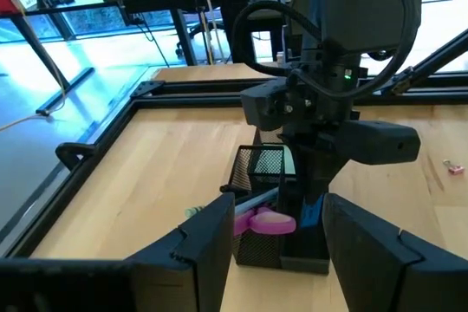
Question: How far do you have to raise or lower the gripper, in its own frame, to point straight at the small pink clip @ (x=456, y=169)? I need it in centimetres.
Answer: 8.6 cm down.

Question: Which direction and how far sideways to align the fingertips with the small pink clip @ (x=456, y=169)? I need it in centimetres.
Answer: 26.9 cm to the right.

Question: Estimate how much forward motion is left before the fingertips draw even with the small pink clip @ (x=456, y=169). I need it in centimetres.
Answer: 25.3 cm.

